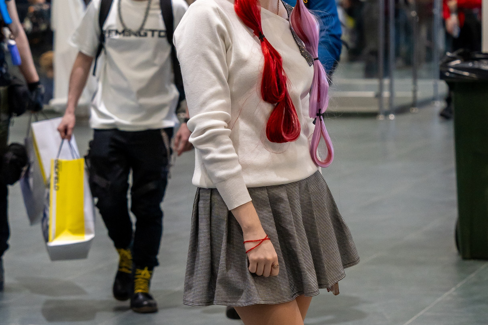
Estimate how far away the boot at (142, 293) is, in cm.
862.0
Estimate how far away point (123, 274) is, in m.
8.646
